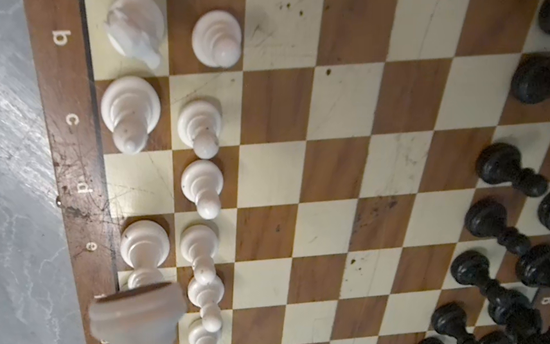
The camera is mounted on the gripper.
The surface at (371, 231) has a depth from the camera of 8 inches.
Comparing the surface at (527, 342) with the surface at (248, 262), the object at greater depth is the surface at (527, 342).
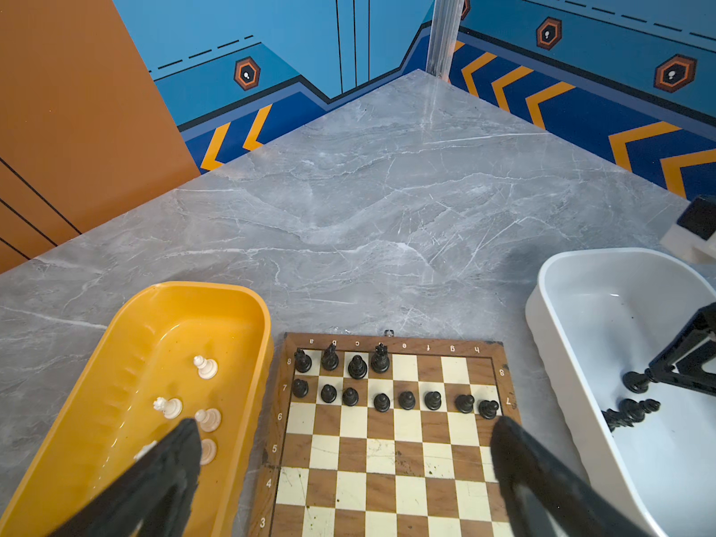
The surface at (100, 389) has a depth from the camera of 11 inches.
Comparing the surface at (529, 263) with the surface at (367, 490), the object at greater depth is the surface at (529, 263).
